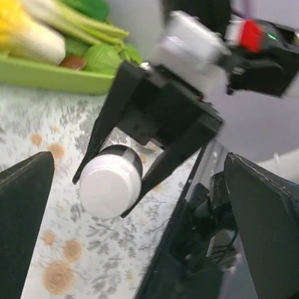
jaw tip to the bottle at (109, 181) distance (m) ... 0.073
